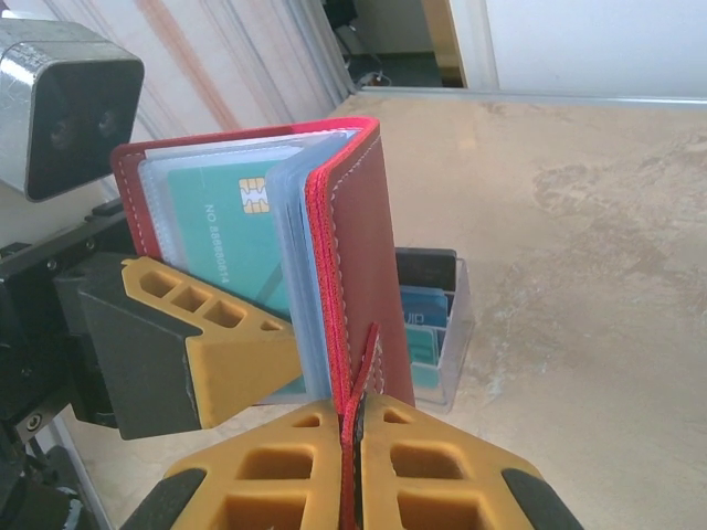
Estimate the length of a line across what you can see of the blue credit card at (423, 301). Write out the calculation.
Physical span ≈ 3.3 cm
Edges: (422, 324), (425, 287)
Apparent span = √((425 − 422)² + (324 − 287)²) = 37 px
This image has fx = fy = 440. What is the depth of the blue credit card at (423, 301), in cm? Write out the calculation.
Depth = focal length × physical span / apparent span = 440 × 3.3 / 37 = 39.2 cm
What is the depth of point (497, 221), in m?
0.486
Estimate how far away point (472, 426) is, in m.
0.347
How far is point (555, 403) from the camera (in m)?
0.335
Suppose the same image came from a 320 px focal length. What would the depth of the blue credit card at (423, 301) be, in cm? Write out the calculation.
Depth = focal length × physical span / apparent span = 320 × 3.3 / 37 = 28.5 cm
